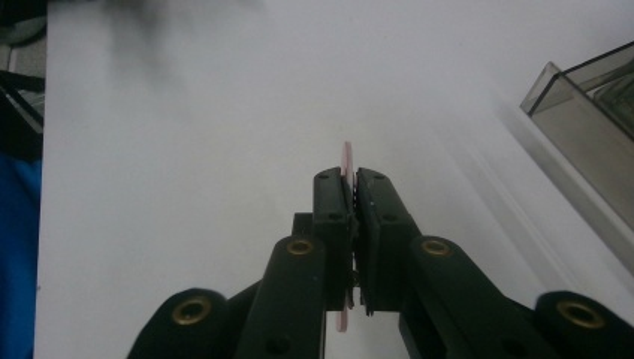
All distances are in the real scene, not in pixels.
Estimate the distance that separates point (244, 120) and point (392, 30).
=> 12.9 centimeters
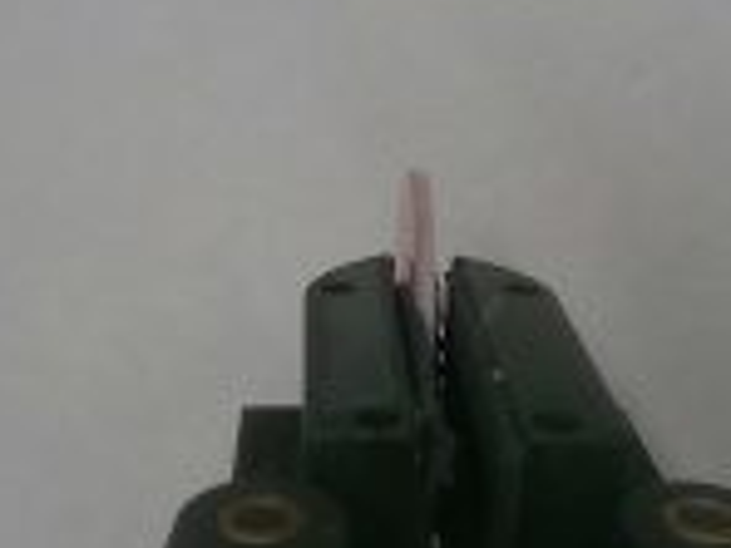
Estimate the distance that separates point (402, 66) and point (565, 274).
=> 4.3 centimeters
